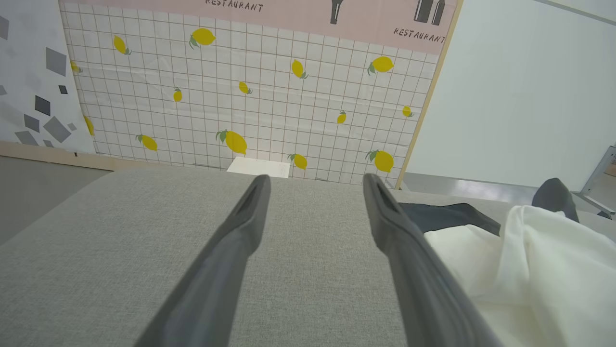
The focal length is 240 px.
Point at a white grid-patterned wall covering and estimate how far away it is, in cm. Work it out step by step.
Pixel: (283, 117)
Edge pixels: (75, 76), (416, 119)
Apparent size = √((416 - 75)² + (119 - 76)²) = 344 px
Real size ≈ 119.8 cm
Depth = focal length × real size / apparent size = 240 × 119.8 / 344 = 83.6 cm
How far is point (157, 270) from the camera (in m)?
0.233
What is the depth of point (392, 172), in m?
0.942
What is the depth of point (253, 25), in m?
0.717
